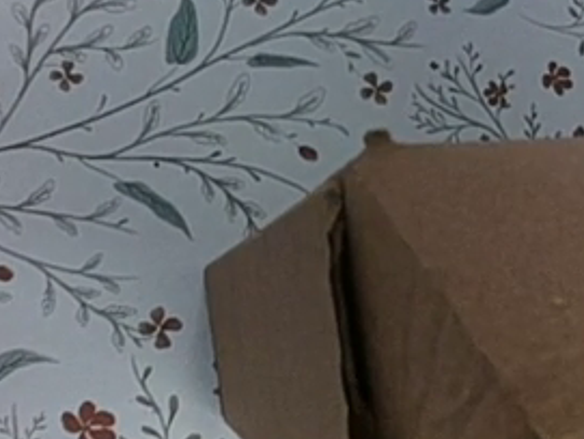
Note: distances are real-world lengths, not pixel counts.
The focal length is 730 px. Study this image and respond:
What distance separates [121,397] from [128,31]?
0.14m

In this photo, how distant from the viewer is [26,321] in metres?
0.26

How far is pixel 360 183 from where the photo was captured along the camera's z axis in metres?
0.09

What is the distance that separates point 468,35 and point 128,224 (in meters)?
0.17

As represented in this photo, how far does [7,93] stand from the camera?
0.895ft

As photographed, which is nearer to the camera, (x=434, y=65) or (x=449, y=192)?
(x=449, y=192)

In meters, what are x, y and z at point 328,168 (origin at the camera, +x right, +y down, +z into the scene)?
(0.015, -0.021, 0.297)

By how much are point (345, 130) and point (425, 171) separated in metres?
0.21

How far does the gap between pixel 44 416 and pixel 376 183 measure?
21.3 cm

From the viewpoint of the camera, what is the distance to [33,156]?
0.27 meters

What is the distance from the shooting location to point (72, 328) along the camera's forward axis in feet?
0.87

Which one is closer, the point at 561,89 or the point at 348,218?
the point at 348,218

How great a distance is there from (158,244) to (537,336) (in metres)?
0.22

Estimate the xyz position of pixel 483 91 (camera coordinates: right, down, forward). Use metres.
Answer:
(0.086, -0.057, 0.319)

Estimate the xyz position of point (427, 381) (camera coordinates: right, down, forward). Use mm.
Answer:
(14, 18, 77)

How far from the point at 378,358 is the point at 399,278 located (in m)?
0.01

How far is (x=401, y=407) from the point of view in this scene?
0.08 meters

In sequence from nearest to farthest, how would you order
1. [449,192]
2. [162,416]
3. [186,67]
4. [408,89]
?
[449,192] → [162,416] → [186,67] → [408,89]

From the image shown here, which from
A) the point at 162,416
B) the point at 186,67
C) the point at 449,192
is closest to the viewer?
the point at 449,192

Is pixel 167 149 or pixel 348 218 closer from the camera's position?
pixel 348 218

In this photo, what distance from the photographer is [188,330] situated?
0.28 m

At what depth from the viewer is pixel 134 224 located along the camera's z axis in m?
0.28

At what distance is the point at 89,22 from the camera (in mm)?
284
